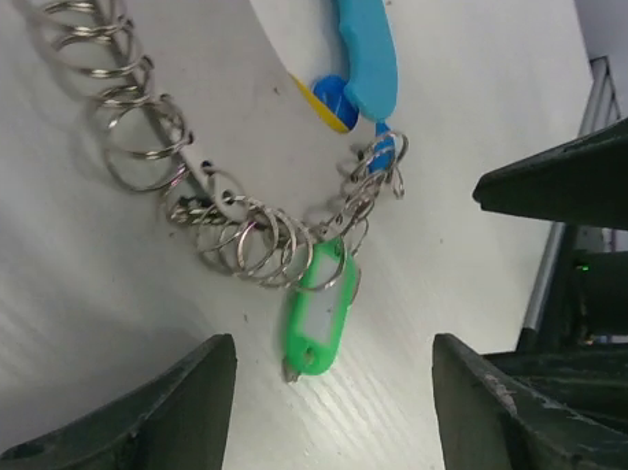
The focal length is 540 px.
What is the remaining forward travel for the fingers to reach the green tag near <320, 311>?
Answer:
About 1 inch
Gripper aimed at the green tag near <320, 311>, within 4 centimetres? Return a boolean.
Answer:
True
